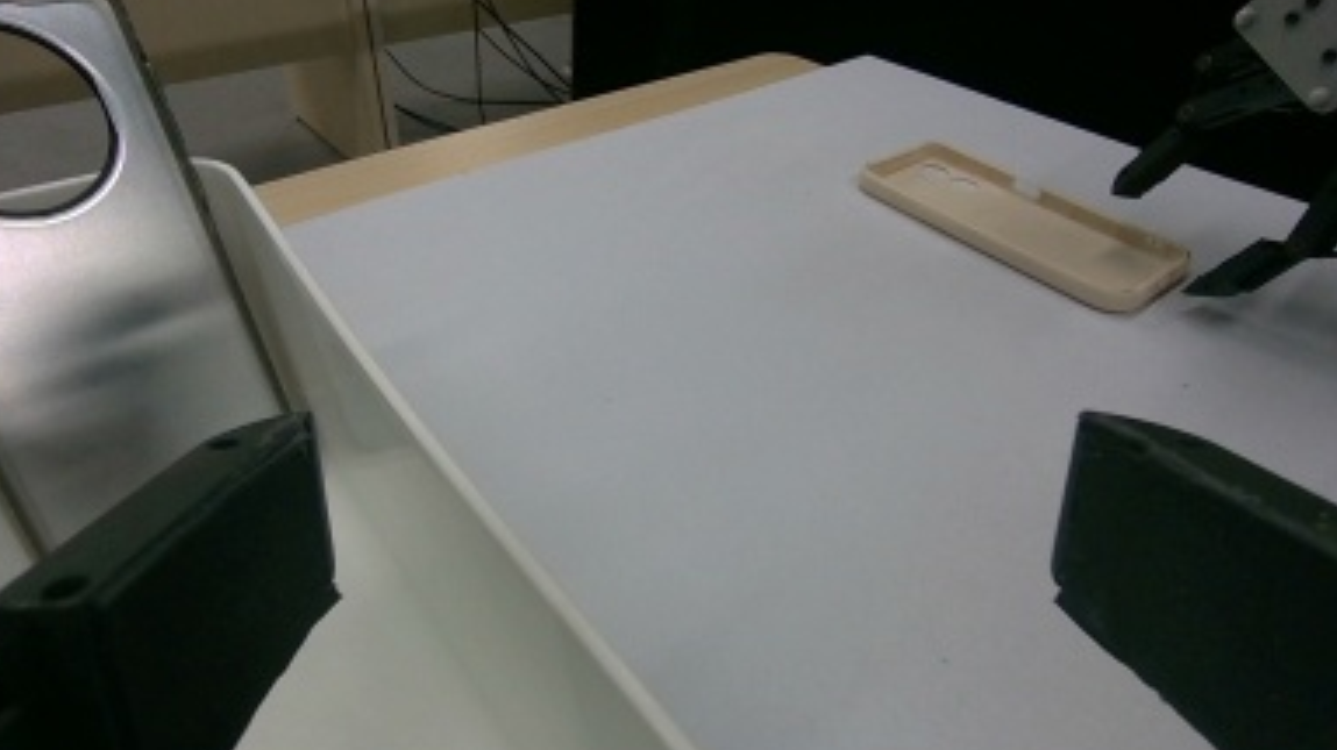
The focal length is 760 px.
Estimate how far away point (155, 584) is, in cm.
6.1
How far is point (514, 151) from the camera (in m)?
0.519
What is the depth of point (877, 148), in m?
0.500
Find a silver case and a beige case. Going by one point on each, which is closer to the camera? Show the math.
Silver case: pixel (47, 312), depth ≈ 21.9 cm
Beige case: pixel (1028, 228), depth ≈ 42.2 cm
Compare the depths: 21.9 < 42.2
Answer: silver case
